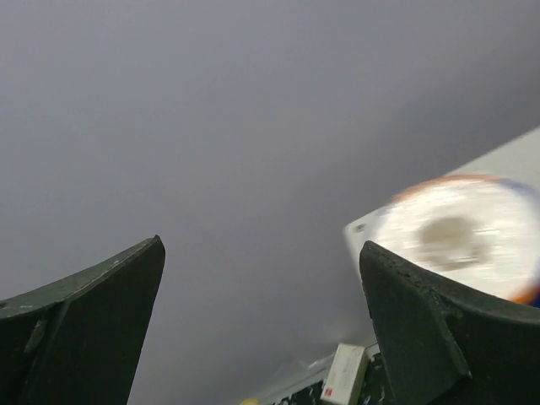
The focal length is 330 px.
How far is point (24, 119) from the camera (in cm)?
43.4
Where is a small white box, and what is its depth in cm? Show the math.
Position in the image: (342, 387)
Opposite edges: (330, 371), (363, 380)
Size in pixels = √((363 − 330)² + (380 − 371)²) = 34 px
Actual size ≈ 6.1 cm
Depth = focal length × actual size ÷ size in pixels = 330 × 6.1 ÷ 34 = 59.2 cm
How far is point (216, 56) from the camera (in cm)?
41.9
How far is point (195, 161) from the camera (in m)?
0.476
